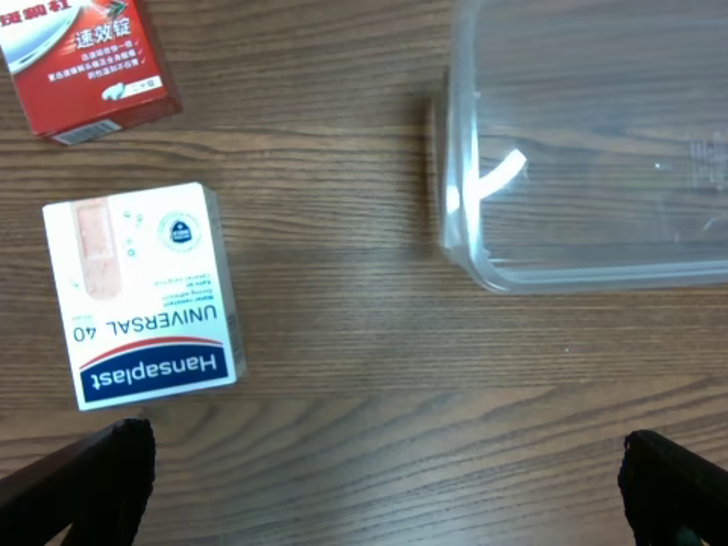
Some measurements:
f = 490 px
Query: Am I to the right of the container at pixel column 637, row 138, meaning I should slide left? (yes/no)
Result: no
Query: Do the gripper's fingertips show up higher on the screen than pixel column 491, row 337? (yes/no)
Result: No.
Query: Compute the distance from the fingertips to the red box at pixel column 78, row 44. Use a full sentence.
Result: The distance from the fingertips to the red box at pixel column 78, row 44 is 27.0cm.
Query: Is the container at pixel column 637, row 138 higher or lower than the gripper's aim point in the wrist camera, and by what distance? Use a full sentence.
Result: Seen from the wrist camera, the container at pixel column 637, row 138 sits off the gripper axis vertically, at 1.2cm up.
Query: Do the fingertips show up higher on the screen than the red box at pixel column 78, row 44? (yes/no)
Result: No.
